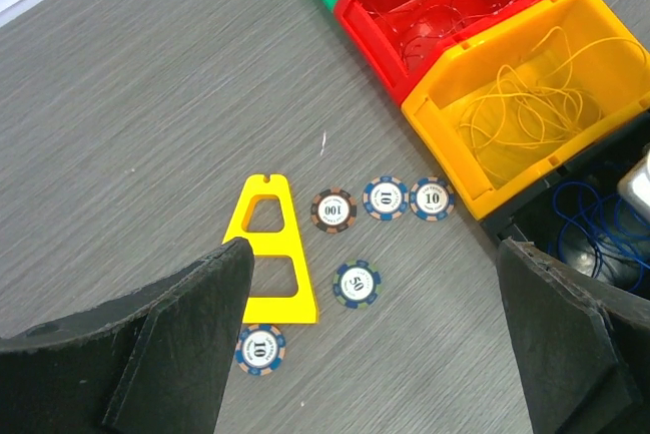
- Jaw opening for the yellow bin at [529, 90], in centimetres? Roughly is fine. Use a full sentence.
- The physical width of the yellow bin at [529, 90] comes out to 12 centimetres.
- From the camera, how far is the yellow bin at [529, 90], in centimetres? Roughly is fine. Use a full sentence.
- Measured from the camera, the yellow bin at [529, 90] is 41 centimetres away.
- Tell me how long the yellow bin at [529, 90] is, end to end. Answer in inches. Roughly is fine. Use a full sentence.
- Along its longest axis, the yellow bin at [529, 90] measures 7 inches.
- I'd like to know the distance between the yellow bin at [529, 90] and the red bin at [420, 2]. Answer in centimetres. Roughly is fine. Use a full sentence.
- The distance separating the yellow bin at [529, 90] and the red bin at [420, 2] is roughly 14 centimetres.
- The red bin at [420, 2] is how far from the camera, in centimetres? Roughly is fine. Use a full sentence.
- The red bin at [420, 2] sits 44 centimetres from the camera.
